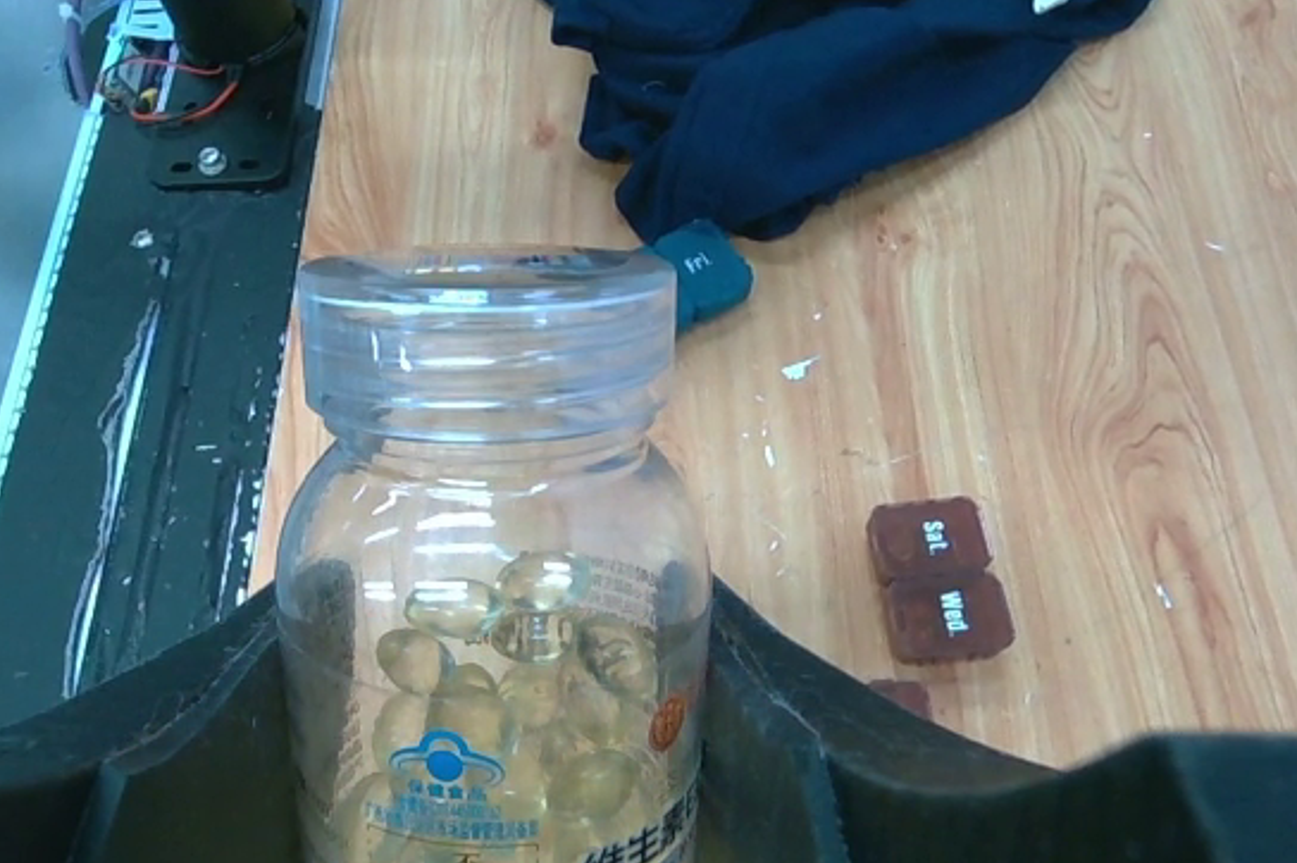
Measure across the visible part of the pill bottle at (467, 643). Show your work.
True span ≈ 4.5 cm
Opposite edges: (284, 643), (704, 643)
Apparent span = 704 - 284 = 420 px
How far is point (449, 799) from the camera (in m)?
0.091
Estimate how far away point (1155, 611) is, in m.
0.340
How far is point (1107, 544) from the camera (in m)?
0.351
